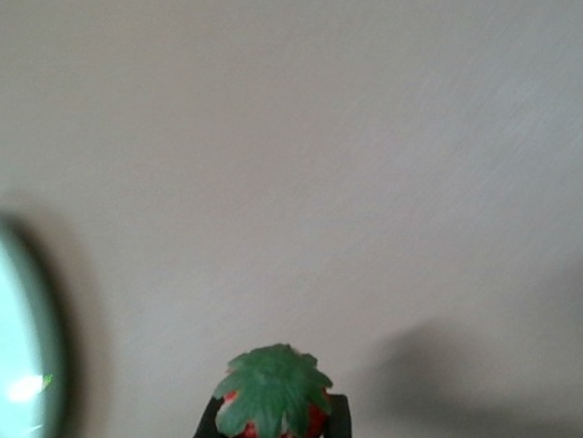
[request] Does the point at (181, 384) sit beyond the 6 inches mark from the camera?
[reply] yes
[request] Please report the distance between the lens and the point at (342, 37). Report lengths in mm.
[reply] 193 millimetres
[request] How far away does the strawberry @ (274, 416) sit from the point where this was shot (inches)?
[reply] 5.4 inches
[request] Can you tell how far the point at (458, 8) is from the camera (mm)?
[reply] 165 millimetres
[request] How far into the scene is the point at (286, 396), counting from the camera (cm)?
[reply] 14.1 centimetres
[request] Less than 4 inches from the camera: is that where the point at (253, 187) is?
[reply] no
